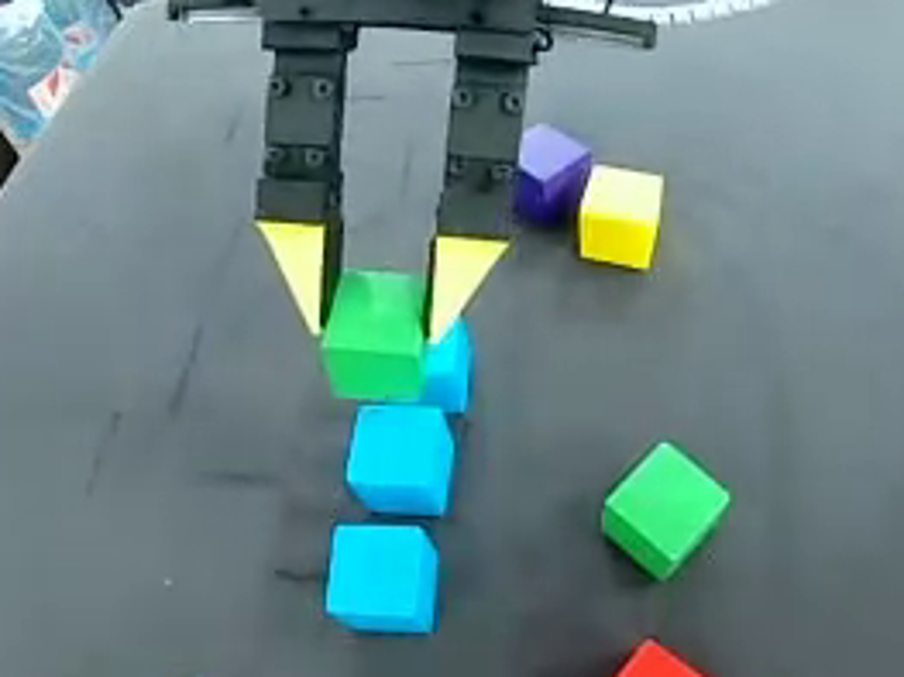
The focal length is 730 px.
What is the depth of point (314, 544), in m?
0.268
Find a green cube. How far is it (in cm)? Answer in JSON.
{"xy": [665, 510], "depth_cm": 22.6}
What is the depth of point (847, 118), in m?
0.333
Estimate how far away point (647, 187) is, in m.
0.284
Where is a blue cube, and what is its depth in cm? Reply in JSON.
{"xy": [383, 582], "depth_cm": 22.7}
